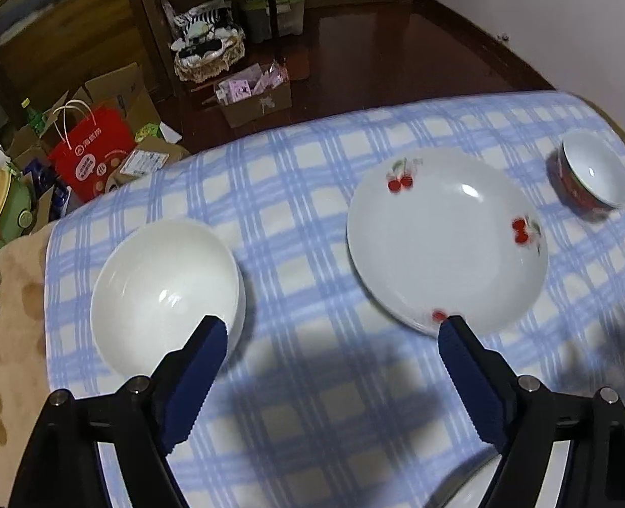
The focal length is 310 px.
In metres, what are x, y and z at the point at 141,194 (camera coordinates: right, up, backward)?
(-0.194, 0.064, -0.310)

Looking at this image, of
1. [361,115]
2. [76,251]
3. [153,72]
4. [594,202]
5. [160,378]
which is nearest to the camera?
[160,378]

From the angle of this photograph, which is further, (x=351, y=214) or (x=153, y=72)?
(x=153, y=72)

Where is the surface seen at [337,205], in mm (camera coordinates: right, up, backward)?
(23, 44, -282)

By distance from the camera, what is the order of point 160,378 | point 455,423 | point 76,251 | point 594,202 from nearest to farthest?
point 160,378
point 455,423
point 594,202
point 76,251

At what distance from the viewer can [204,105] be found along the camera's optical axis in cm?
97.0

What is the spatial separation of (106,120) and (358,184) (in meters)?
0.742

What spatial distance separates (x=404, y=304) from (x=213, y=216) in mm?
193

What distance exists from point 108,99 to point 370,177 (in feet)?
2.764

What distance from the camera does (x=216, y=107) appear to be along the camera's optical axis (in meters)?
0.984

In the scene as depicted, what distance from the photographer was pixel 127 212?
296 mm

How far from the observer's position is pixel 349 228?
253mm

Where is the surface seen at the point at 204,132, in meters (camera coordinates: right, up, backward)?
(-0.369, 0.400, -0.945)

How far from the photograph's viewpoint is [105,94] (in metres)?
0.761

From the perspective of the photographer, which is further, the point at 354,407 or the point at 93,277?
the point at 93,277

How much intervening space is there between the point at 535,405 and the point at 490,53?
1.804 meters

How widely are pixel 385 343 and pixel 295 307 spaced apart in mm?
78

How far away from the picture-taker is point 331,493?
0.614 ft

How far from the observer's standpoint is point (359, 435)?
205mm

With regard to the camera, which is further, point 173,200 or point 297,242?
point 173,200

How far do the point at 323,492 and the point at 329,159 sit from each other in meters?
0.303

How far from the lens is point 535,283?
0.217m

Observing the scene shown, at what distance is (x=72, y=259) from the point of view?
0.890 ft
